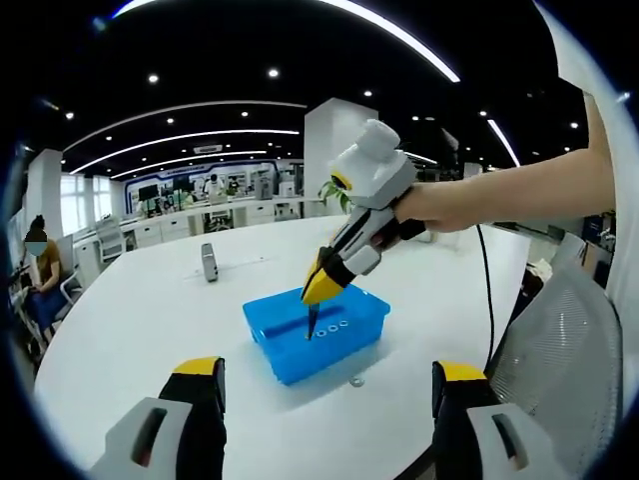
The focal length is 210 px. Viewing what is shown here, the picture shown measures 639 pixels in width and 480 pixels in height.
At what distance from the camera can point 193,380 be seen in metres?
0.066

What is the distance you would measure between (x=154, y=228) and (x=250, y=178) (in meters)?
3.367

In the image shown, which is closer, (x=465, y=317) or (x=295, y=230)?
(x=465, y=317)

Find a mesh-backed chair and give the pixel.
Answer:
(559, 341)

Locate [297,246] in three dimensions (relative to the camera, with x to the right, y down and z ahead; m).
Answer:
(-0.118, -0.043, 0.711)

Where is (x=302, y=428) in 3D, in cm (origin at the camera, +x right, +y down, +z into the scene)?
(-2.8, 16.1, 15.1)

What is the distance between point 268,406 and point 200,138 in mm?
5634

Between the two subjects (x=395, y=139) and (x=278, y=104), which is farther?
(x=278, y=104)

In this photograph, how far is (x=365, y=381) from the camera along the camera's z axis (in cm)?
20.9

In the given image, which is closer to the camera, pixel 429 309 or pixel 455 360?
pixel 455 360

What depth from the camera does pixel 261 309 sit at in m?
0.276

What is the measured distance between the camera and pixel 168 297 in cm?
36.0

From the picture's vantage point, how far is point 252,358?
0.238 meters

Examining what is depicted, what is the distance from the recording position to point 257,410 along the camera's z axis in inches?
6.52

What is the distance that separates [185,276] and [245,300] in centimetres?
24.7

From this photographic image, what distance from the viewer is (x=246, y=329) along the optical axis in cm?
29.5

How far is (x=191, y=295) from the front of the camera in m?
0.378

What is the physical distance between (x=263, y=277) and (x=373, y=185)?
37.3cm
